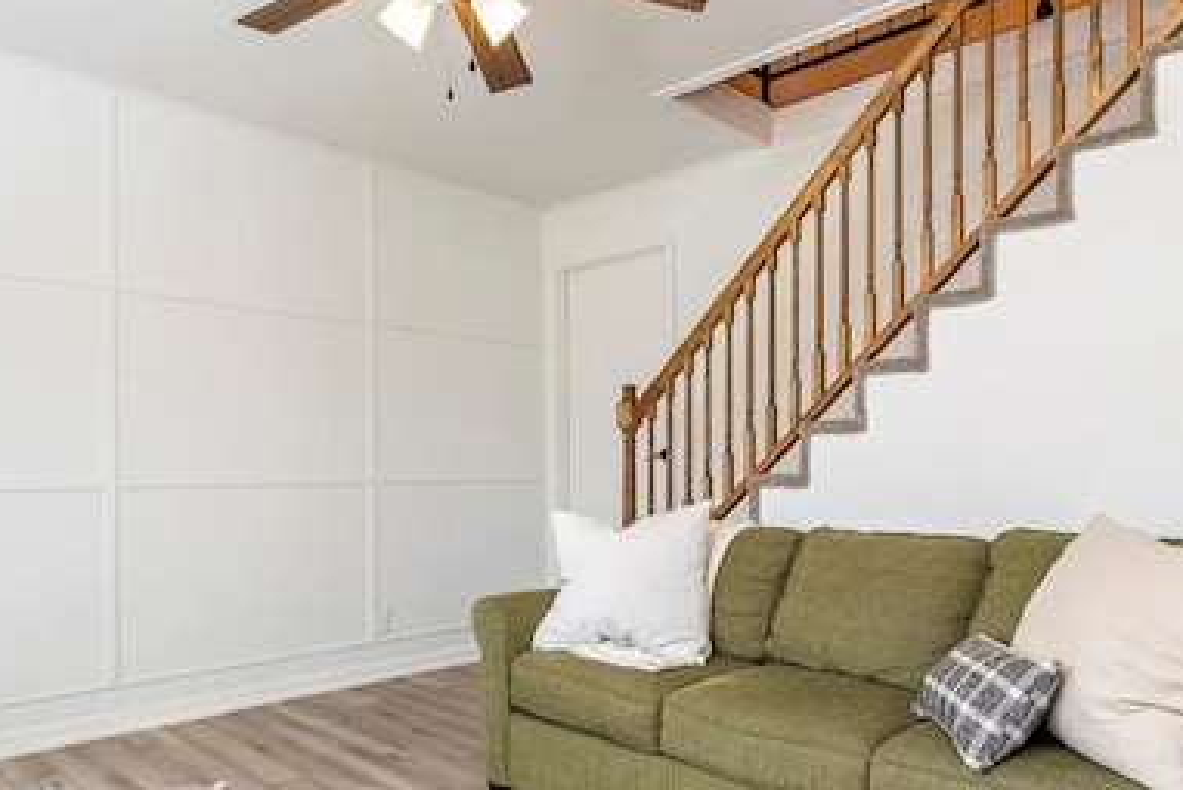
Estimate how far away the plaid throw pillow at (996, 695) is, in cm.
178.6
